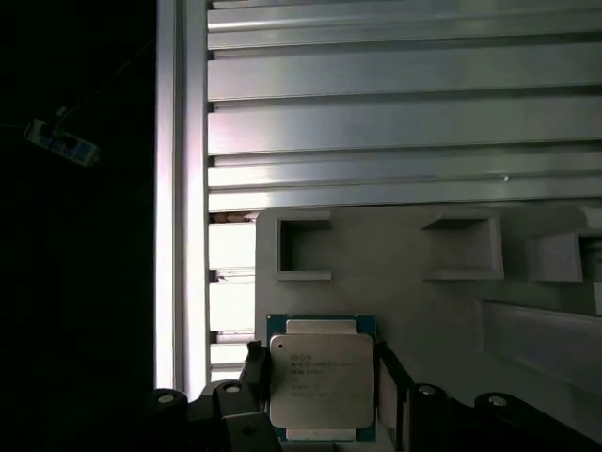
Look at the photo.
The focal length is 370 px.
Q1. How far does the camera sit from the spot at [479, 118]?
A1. About 0.256 m.

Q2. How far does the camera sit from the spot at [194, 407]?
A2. About 0.104 m.

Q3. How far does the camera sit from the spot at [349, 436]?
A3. About 0.150 m.

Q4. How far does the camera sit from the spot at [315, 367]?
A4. About 0.150 m.

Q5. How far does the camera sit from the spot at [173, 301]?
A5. About 0.248 m.

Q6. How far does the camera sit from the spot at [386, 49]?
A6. About 0.265 m.

